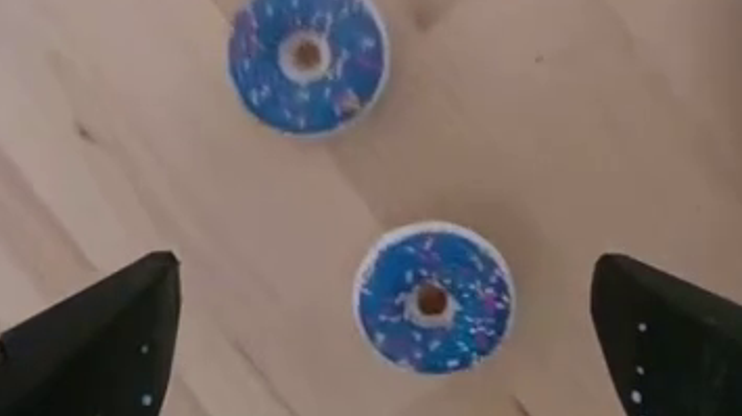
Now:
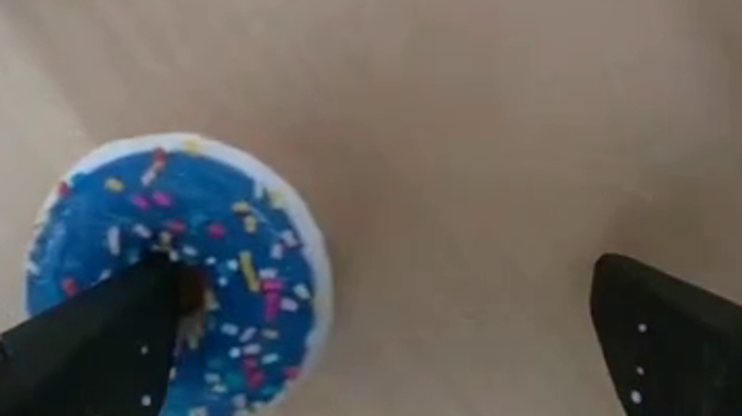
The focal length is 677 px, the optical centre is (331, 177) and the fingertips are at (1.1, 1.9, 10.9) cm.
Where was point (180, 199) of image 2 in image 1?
[444, 256]
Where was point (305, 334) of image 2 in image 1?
[506, 320]
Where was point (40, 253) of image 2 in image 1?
[369, 284]
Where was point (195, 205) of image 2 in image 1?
[451, 259]
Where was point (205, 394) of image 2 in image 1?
[457, 351]
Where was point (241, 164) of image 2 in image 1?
[469, 236]
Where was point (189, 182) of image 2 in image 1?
[447, 247]
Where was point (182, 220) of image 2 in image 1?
[444, 266]
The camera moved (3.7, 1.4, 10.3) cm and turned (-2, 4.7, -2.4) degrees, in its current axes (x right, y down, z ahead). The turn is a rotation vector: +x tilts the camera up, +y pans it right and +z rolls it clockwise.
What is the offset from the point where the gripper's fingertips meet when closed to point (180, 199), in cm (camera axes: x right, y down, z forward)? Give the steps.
Same point in image 1: (444, 256)
Lens distortion: small
Without the rotation = (444, 256) rotated by (2, -4.7, 2.4) degrees = (384, 235)
Disparity in x = 384 - 180 = 204 px
Pixels from centre = 384 - 331 = 53 px
Depth = (focal length * move right - pixels from centre * move ahead) / disparity = (677 * 3.7 - 53 * 10.3) / 204 = (2504.9 - 545.9) / 204 = 1959 / 204 = 9.6 cm
Right of the camera = (x - centre x) * depth / focal length = (180 - 331) * 9.6 / 677 = -2.1 cm
Down from the camera = (y - centre y) * depth / focal length = (199 - 177) * 9.6 / 677 = 0.3 cm
From the fingertips = (right, down, depth) - fingertips = (-2.1, 0.3, 9.6) - (1.1, 1.9, 10.9) = (-3.2, -1.6, -1.3) cm
Is that point where the fingertips would close? no
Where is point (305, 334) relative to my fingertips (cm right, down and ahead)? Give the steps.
Same point in image 1: (506, 320)
Lens distortion: small
Without the rotation = (506, 320) rotated by (2, -4.7, 2.4) degrees = (441, 299)
Disparity in x = 441 - 305 = 136 px
Pixels from centre = 441 - 331 = 110 px
Depth = (focal length * move right - pixels from centre * move ahead) / disparity = (677 * 3.7 - 110 * 10.3) / 136 = (2504.9 - 1133) / 136 = 1371.9 / 136 = 10.1 cm
Right of the camera = (x - centre x) * depth / focal length = (305 - 331) * 10.1 / 677 = -0.4 cm
Down from the camera = (y - centre y) * depth / focal length = (334 - 177) * 10.1 / 677 = 2.3 cm
From the fingertips = (right, down, depth) - fingertips = (-0.4, 2.3, 10.1) - (1.1, 1.9, 10.9) = (-1.5, 0.4, -0.8) cm
Is that point where the fingertips would close? yes
